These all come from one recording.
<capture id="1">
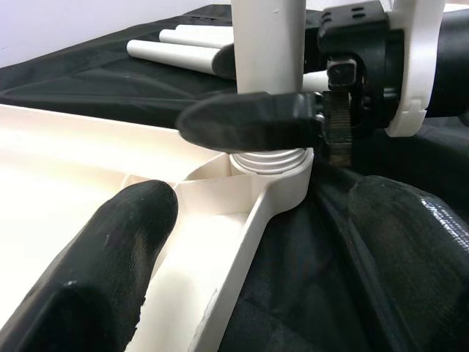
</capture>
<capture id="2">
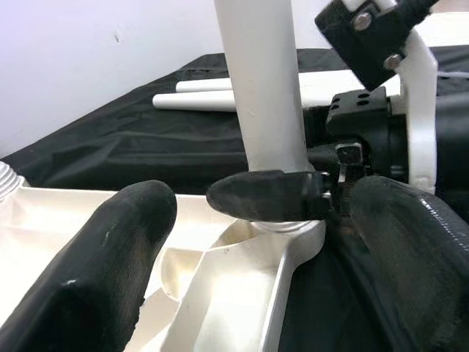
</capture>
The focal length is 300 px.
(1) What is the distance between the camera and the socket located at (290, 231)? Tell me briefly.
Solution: Approximately 193 mm.
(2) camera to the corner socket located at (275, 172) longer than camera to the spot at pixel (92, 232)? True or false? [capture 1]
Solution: true
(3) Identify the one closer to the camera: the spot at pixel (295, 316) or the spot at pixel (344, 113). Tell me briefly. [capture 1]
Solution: The spot at pixel (344, 113) is closest.
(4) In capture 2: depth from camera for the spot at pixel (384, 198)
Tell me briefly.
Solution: I'd say 79 mm.
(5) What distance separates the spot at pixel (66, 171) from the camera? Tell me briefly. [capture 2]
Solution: The camera is 362 mm from the spot at pixel (66, 171).
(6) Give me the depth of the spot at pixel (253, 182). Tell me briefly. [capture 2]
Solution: It's roughly 169 mm from the lens.
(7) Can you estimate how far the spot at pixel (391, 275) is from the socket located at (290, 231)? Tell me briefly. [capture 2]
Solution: Estimated: 118 mm.
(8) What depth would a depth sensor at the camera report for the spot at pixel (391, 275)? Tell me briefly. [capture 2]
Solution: Roughly 75 mm.
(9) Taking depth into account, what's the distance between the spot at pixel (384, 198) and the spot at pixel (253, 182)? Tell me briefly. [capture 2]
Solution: About 96 mm, straight-line.
